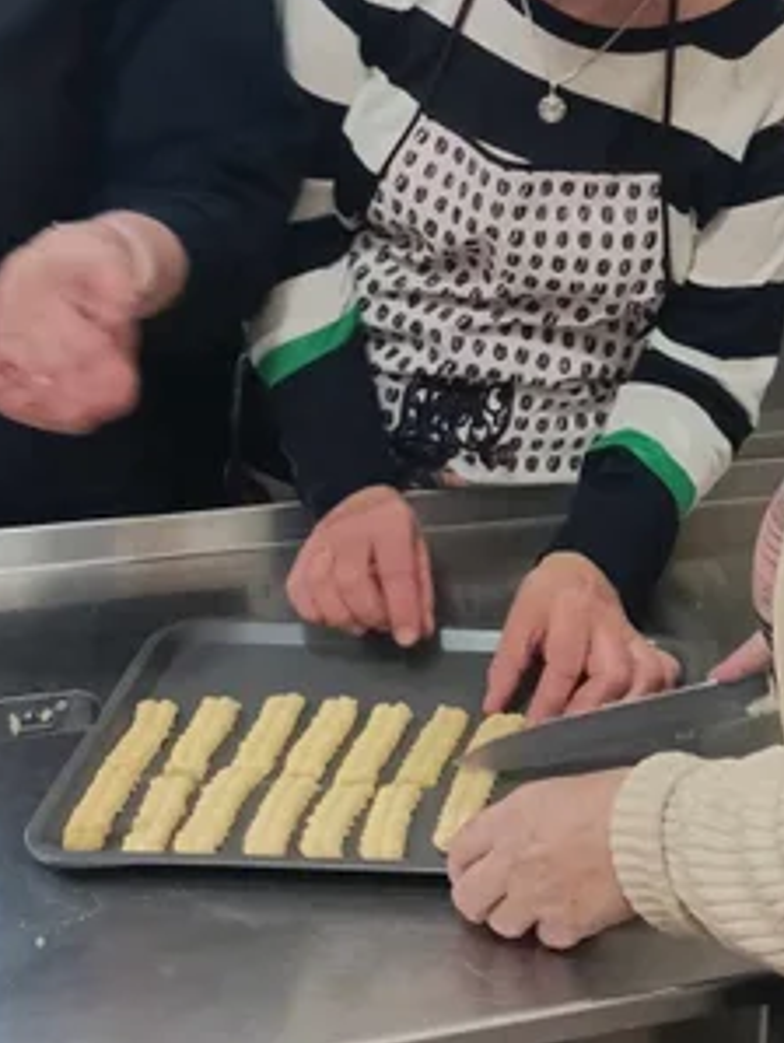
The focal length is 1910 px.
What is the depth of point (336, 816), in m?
0.92
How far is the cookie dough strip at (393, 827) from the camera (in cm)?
91.4
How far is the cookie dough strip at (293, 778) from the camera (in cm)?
94.4
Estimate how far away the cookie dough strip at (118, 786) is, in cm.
92.8
